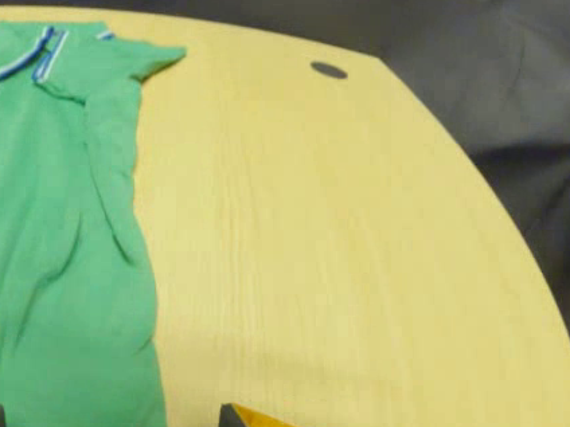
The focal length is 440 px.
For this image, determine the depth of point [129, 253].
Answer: Point [129, 253] is at a depth of 223 millimetres.
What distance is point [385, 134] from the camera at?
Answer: The distance between the lens and point [385, 134] is 460 millimetres.
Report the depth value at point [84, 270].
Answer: The distance between the lens and point [84, 270] is 206 millimetres.
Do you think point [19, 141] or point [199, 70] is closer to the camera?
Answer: Of point [19, 141] and point [199, 70], the camera is closer to point [19, 141].
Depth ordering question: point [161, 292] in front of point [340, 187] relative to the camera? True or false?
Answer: True
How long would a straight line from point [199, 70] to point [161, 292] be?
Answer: The direct distance between point [199, 70] and point [161, 292] works out to 331 millimetres.
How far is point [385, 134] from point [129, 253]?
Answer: The estimated distance from point [129, 253] to point [385, 134] is 331 millimetres.
